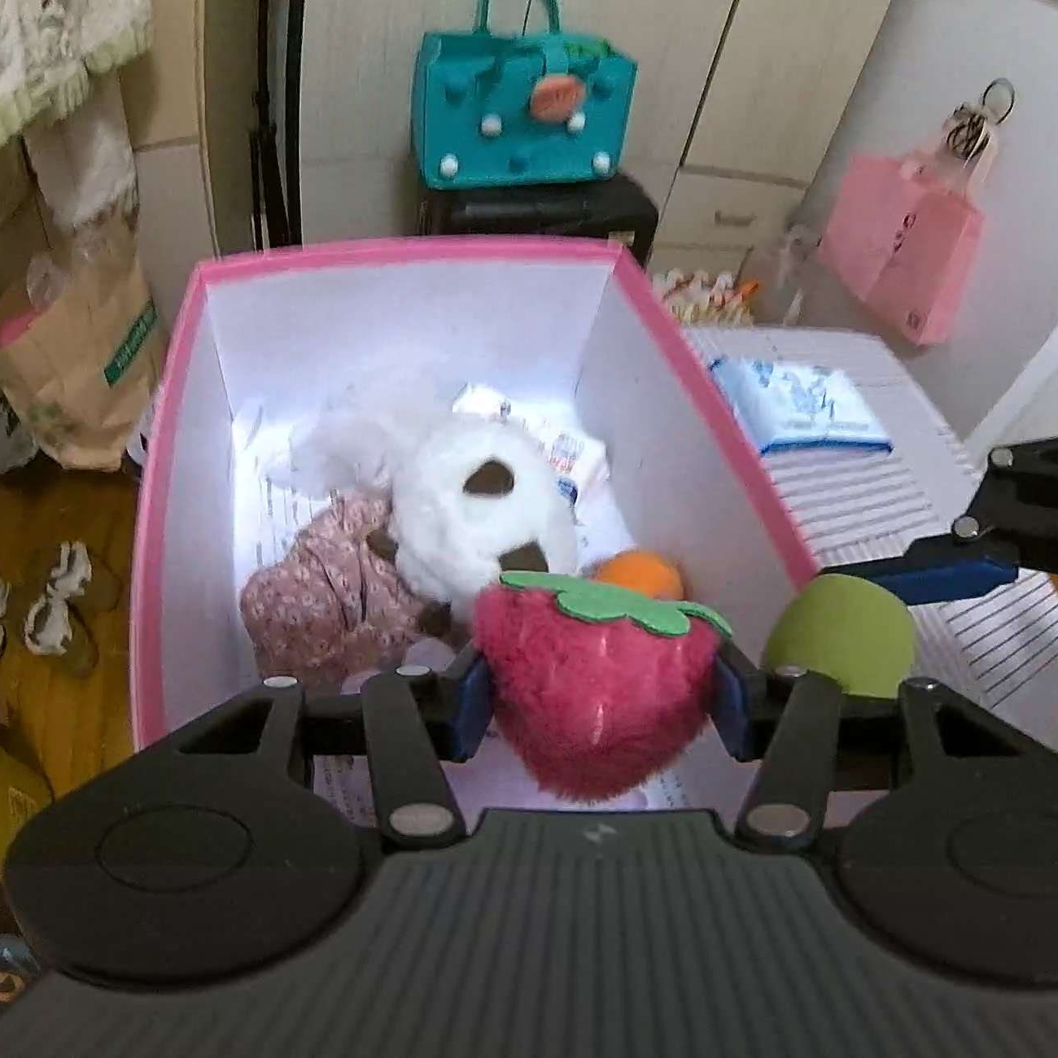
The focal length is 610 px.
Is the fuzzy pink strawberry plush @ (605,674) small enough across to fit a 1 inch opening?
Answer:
No.
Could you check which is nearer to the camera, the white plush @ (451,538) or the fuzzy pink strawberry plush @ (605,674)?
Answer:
The fuzzy pink strawberry plush.
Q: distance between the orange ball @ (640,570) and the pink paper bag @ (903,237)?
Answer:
37.8 inches.
